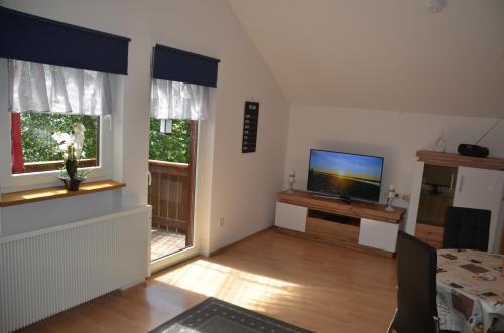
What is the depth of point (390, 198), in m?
5.012
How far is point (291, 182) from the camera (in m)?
5.658
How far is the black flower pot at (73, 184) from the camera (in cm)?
298.8
